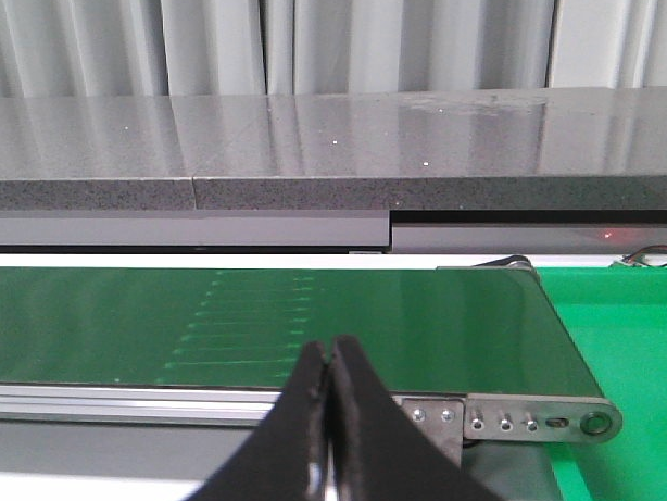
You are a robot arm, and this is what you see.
**Point (579, 74) vs point (625, 250): how much deeper into the scene is the first (centimeters)?**
50.1

**Point (393, 240) — depth (centimeters)?**
62.6

**Distance of point (393, 240) relative to point (291, 481) (centimeters)?**
56.6

**Could you work out the distance between point (323, 282) and point (625, 250) (centimeters)?**
38.4

**is the camera less than 20 centimetres away from point (519, 260)
True or false?**
False

**Where along the depth axis is point (323, 282), counting from the camera (centimeters)?**
41.8

